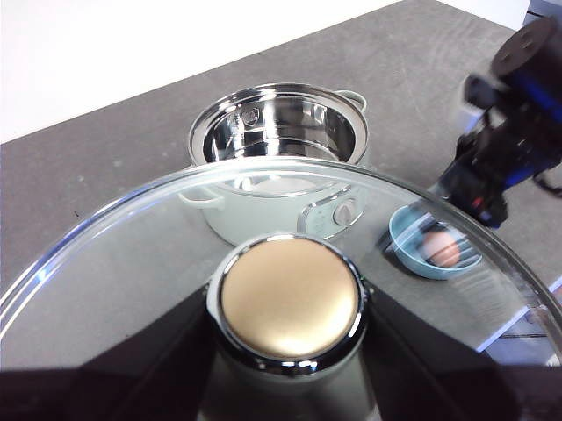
The distance from the camera to the spot at [411, 167] minus the distance to the spot at [363, 367] comes out to 539 mm.
Comparing how far the spot at [283, 303] and the spot at [56, 203] are from the camera, the farther is the spot at [56, 203].
Relative to the camera, the spot at [324, 330] sits at a depth of 92 mm.
A straight line from the spot at [324, 330] to the spot at [56, 203] would be 679 mm long.
The range from the camera to the spot at [211, 117] is 562 mm.
The distance from the camera to the spot at [15, 248] comes out to 593 mm.
From the spot at [363, 367] to the spot at [411, 167] it is 581 mm.
Taking depth into account, the spot at [15, 248] and the spot at [283, 303] are 640 mm apart.
